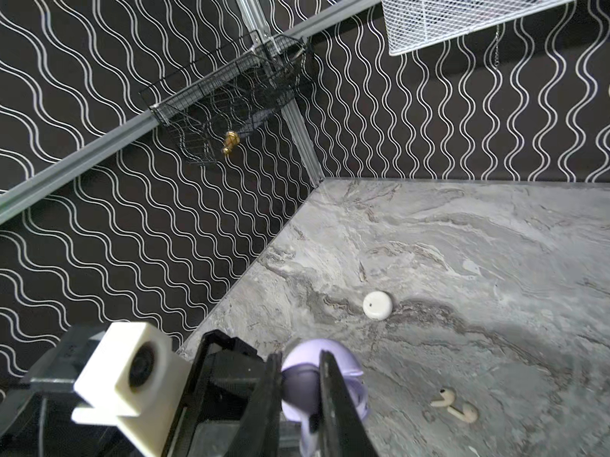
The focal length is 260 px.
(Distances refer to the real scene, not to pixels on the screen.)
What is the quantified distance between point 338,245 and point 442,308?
253mm

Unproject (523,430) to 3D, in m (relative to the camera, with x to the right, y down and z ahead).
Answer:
(0.237, 0.206, 0.288)

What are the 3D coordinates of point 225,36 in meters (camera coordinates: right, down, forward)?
(-0.197, -0.444, 0.613)

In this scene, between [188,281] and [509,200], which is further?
[188,281]

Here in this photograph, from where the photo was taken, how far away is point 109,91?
1.504ft

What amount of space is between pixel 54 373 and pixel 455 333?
43.3cm

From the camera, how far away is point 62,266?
1.465 feet

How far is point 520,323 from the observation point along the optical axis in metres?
0.358

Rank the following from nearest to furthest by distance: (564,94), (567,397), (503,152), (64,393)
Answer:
1. (64,393)
2. (567,397)
3. (564,94)
4. (503,152)

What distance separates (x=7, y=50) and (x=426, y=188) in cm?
80.1

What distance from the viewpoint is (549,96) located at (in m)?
0.452

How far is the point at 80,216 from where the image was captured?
0.455m

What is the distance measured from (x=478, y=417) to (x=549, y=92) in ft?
1.655

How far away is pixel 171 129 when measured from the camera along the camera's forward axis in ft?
1.794

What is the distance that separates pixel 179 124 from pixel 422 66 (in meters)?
0.535

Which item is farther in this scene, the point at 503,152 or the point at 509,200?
the point at 503,152

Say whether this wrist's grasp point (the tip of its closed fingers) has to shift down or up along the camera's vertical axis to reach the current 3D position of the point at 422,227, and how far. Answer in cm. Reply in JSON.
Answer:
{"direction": "up", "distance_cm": 5.1}

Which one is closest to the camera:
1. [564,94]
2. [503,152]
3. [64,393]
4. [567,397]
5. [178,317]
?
[64,393]

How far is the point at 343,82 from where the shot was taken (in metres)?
0.654

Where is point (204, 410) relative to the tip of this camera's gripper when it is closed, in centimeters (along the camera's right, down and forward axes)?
(-5.9, 5.7, 6.3)

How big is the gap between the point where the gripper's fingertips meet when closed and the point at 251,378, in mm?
87

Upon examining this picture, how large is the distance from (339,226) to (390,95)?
318mm

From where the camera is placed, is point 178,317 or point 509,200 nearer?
point 509,200

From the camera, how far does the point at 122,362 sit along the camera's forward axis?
120 mm

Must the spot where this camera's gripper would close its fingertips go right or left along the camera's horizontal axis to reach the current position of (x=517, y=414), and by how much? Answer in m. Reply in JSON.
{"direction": "right", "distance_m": 0.243}

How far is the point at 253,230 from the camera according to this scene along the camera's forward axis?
0.752 metres

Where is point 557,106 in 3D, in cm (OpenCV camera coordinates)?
(44.4, -20.2, 45.5)
